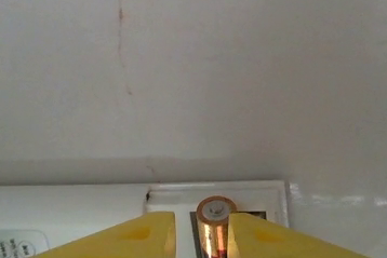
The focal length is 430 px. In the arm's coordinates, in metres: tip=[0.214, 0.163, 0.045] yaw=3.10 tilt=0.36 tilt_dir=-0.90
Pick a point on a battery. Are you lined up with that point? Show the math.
Battery: at (215, 214)
Spot straight below the gripper: (217, 199)
Error right in the image ≈ 0.000 m
Error up in the image ≈ -0.003 m
Image right, in the arm's axes = (cos(yaw), sin(yaw)) = (cos(3.10), sin(3.10)) = (-0.999, 0.042)
Image up, in the arm's axes = (-sin(yaw), cos(yaw)) = (-0.042, -0.999)
Move = error right × image right + error up × image up = 0.000 × (-0.999, 0.042) + (-0.003) × (-0.042, -0.999) = (0.000, 0.003) m
Target = tip + move = (0.214, 0.163) + (0.000, 0.003) = (0.214, 0.166) m
Distance to move = √(0.000² + 0.003²) = 0.003 m
Lined up (within 0.02 m)? 0.003 < 0.02, so yes
